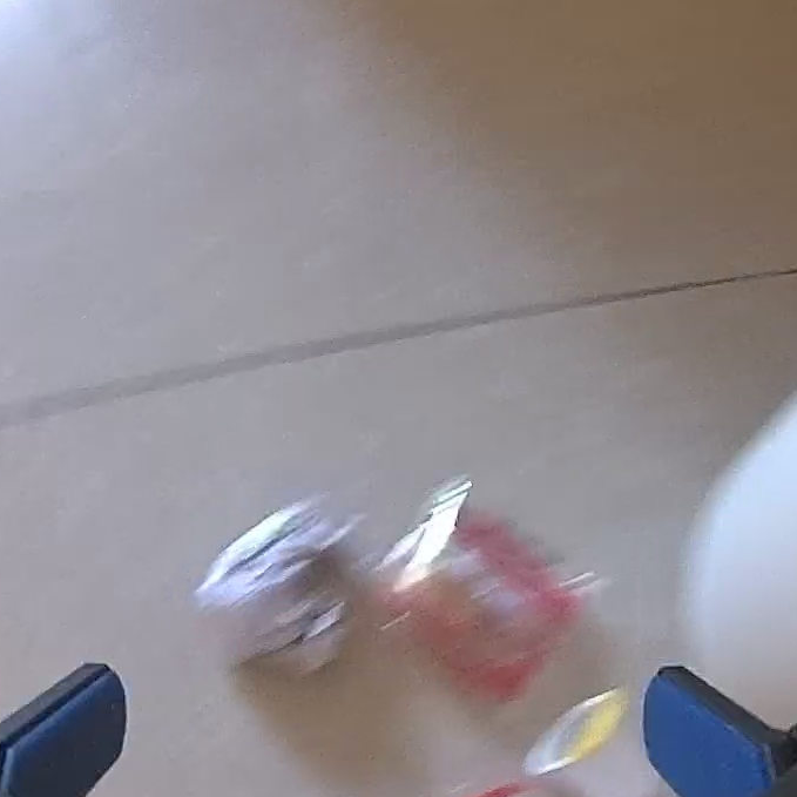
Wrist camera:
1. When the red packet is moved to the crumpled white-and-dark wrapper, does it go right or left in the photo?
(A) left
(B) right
A
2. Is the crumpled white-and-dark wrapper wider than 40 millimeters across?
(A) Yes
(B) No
A
